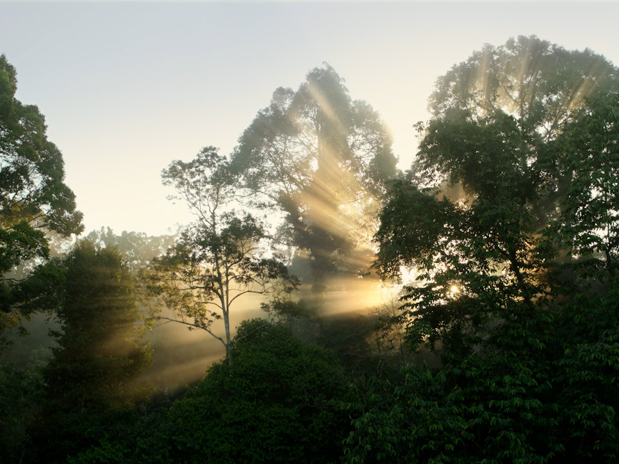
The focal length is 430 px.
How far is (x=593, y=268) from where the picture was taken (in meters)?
12.1

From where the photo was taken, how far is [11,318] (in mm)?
16738

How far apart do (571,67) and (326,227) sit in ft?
49.6

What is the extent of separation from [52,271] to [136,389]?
772 centimetres

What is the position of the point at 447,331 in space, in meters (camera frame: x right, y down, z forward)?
(4.30, 3.11, 13.46)

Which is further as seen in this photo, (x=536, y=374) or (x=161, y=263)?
(x=161, y=263)

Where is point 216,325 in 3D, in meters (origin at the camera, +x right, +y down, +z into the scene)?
(-9.86, 9.83, 44.98)

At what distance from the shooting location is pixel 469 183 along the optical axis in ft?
46.7

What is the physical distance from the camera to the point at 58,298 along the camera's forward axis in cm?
1702

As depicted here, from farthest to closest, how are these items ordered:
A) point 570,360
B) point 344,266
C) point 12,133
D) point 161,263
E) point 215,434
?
1. point 344,266
2. point 161,263
3. point 12,133
4. point 215,434
5. point 570,360

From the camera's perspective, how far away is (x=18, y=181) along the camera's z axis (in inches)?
678

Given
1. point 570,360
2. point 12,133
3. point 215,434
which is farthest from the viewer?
point 12,133

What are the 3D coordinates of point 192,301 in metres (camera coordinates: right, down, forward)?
(-5.71, 3.38, 20.74)

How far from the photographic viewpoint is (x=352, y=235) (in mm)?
27164

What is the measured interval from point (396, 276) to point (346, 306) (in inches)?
399

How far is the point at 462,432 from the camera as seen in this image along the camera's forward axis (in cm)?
895

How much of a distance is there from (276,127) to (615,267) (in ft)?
68.3

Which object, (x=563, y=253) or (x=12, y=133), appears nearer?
(x=12, y=133)

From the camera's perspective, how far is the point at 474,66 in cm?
2314

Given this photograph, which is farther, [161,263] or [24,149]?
[161,263]

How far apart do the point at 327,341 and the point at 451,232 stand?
39.5 feet

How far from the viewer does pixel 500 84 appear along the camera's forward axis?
2310 cm

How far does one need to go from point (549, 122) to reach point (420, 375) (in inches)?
658
